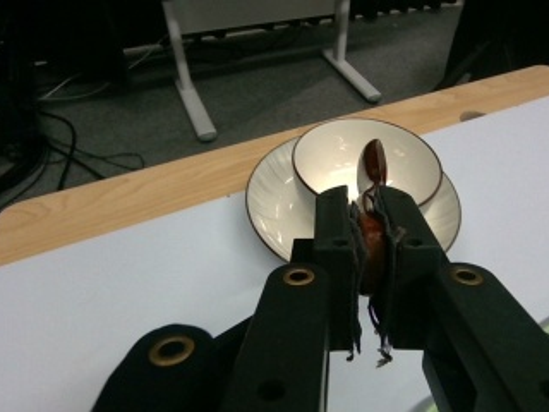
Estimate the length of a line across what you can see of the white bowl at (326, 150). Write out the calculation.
Actual span ≈ 11.2 cm
Opposite edges: (293, 156), (439, 163)
Apparent span = sqrt((439 - 293)^2 + (163 - 156)^2) = 146 px
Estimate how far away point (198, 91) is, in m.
1.637
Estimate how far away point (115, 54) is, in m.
1.443
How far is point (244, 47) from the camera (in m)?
1.958
